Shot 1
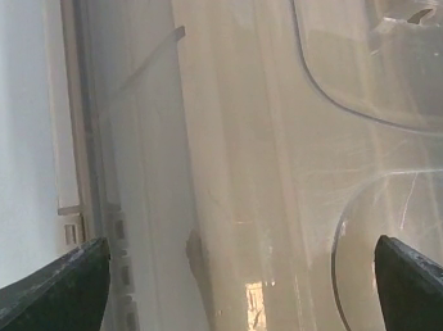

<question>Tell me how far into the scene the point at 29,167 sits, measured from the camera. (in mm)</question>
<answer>311</answer>
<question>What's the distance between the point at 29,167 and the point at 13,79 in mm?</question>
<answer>56</answer>
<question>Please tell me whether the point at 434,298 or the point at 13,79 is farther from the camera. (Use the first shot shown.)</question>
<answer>point at 13,79</answer>
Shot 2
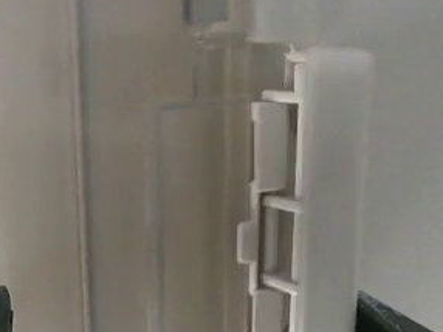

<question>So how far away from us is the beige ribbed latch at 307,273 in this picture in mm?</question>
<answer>110</answer>
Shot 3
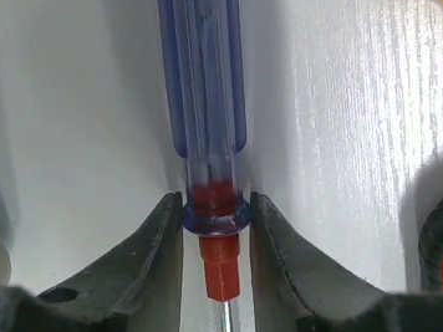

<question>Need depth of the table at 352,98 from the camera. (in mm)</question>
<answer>135</answer>
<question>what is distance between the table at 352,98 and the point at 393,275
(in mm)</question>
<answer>59</answer>
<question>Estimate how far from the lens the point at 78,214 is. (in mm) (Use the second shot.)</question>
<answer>156</answer>
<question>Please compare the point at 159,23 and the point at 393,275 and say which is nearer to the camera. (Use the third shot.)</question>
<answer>point at 159,23</answer>
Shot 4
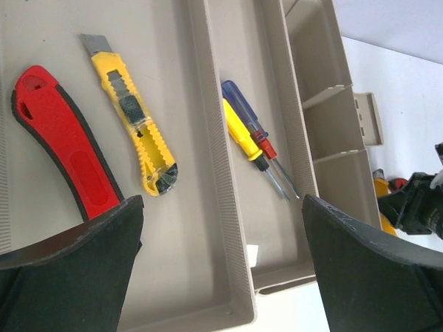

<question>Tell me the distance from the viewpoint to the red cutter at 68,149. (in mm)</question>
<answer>213</answer>
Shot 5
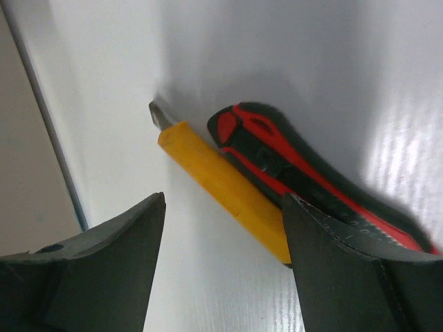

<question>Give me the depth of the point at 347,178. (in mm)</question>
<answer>149</answer>
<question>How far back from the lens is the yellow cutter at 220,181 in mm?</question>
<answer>163</answer>
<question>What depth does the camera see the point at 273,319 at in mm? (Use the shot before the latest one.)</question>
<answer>451</answer>
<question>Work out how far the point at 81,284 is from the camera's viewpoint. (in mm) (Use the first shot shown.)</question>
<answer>128</answer>
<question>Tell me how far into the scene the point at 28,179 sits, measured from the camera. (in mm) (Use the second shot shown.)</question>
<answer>152</answer>
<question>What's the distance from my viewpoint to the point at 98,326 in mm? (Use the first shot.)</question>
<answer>142</answer>
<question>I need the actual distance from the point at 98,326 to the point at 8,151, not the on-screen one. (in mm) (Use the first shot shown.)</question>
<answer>197</answer>
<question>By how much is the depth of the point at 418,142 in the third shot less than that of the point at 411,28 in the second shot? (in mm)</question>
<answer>30</answer>
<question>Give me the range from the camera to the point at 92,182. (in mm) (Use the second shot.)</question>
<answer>155</answer>
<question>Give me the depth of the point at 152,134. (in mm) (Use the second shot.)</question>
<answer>154</answer>
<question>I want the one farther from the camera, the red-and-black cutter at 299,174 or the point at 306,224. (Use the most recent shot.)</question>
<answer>red-and-black cutter at 299,174</answer>
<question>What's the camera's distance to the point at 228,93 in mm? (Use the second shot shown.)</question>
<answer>154</answer>
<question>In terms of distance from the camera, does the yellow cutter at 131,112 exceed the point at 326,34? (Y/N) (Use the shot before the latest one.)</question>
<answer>N</answer>
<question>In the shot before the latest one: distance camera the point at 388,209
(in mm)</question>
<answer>493</answer>
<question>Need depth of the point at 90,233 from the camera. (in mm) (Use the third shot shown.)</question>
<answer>163</answer>
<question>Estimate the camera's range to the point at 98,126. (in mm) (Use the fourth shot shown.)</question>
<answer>238</answer>
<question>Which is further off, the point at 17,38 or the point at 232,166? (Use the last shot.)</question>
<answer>point at 17,38</answer>
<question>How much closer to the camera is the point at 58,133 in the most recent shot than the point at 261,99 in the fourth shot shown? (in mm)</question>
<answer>128</answer>
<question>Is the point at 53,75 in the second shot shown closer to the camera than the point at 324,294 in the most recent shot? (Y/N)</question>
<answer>N</answer>
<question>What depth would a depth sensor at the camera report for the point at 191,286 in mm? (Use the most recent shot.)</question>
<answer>222</answer>
